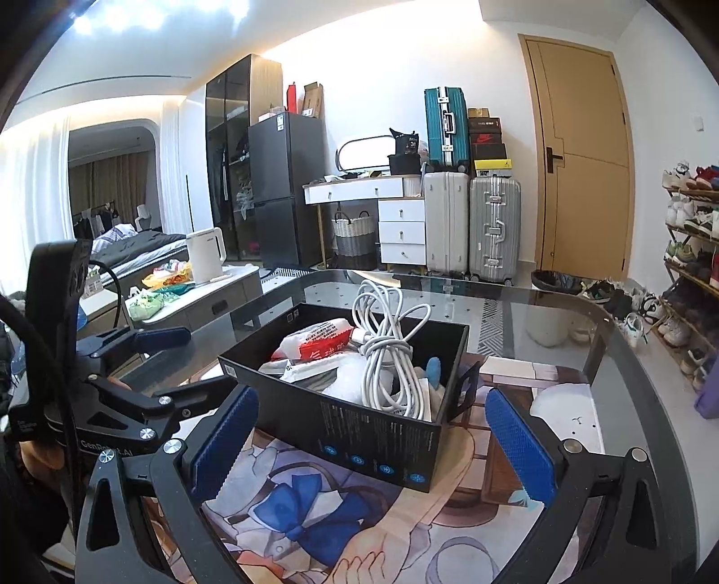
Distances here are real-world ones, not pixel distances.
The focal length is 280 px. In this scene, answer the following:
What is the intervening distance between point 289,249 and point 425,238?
120.2cm

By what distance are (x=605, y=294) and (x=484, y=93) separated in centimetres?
174.9

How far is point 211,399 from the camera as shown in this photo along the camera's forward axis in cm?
12.8

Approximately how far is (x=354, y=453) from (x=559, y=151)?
240.1 centimetres

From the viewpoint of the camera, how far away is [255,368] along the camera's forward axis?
23.3cm

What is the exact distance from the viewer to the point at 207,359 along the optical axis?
326 mm

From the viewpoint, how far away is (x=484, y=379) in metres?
0.27

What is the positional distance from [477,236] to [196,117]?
134.48 inches

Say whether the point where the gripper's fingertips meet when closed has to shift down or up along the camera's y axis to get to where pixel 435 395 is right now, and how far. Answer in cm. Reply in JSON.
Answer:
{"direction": "down", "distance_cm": 2.9}

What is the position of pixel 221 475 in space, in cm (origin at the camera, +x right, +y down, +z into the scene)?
(-4.8, 5.2, 6.6)

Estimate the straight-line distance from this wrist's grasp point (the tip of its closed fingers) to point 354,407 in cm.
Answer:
2.7

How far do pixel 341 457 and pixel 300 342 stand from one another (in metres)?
0.09

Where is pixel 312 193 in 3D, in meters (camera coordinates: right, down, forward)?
(-0.496, -0.957, 2.053)

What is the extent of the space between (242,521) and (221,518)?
0.02 m

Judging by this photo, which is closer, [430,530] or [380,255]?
[430,530]

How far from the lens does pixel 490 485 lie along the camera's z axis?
15.5 centimetres

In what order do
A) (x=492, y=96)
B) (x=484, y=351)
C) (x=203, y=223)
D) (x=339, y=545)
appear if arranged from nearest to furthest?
(x=339, y=545)
(x=484, y=351)
(x=492, y=96)
(x=203, y=223)

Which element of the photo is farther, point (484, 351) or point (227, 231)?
point (227, 231)

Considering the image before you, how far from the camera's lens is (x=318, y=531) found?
0.13 m

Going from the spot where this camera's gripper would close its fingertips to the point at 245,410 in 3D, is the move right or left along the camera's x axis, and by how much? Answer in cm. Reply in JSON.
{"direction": "left", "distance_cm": 4.9}

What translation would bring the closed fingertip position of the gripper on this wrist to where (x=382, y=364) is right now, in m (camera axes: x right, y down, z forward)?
(0.005, 0.000, 0.060)

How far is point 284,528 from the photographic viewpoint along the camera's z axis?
13.2 cm

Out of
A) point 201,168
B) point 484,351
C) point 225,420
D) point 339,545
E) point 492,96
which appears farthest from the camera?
point 201,168

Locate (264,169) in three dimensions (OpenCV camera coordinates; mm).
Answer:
(-969, -1269, 2094)

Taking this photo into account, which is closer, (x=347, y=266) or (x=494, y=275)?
(x=494, y=275)

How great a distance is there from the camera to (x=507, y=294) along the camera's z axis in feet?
1.66

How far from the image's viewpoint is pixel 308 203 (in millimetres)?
2143
